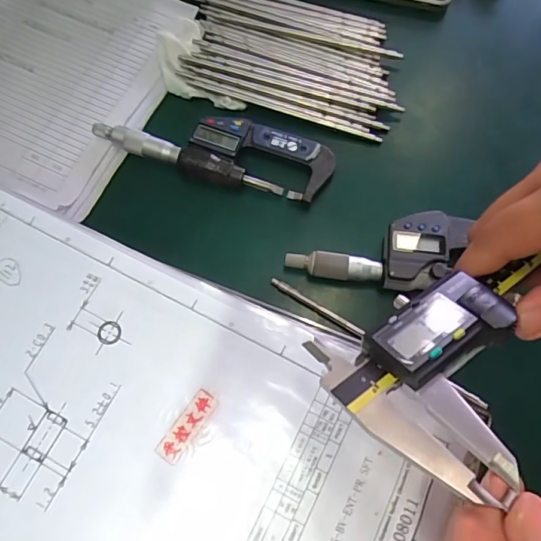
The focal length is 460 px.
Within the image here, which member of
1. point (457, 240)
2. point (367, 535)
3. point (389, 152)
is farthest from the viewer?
point (389, 152)

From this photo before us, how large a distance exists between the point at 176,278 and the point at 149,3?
28.7 cm

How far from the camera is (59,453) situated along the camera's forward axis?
8.49 inches

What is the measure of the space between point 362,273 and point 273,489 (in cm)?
16.0

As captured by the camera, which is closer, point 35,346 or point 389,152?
point 35,346

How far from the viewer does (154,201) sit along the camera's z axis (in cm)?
37.2

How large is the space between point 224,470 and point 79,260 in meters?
0.13

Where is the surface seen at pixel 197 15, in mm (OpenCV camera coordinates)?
(-63, -219, 399)

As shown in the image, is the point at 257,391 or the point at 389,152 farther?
the point at 389,152

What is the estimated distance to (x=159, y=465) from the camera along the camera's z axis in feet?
0.70

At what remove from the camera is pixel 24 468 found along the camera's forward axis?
21.3cm

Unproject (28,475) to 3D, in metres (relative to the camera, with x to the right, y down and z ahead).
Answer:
(-0.111, 0.094, 0.212)

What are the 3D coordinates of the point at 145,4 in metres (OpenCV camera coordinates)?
(-0.107, -0.227, 0.397)

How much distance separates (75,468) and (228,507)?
2.86 inches

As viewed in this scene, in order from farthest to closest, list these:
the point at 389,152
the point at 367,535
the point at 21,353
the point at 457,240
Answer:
the point at 389,152, the point at 457,240, the point at 21,353, the point at 367,535

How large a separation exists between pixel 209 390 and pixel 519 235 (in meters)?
0.16

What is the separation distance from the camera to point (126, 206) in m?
0.37

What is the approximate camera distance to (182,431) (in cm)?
21.9

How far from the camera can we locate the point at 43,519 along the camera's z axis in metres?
0.21

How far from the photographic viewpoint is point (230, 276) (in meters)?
0.37

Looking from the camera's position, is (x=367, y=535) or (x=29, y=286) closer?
(x=367, y=535)

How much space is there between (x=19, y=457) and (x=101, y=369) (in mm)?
52

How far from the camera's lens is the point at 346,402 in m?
0.17
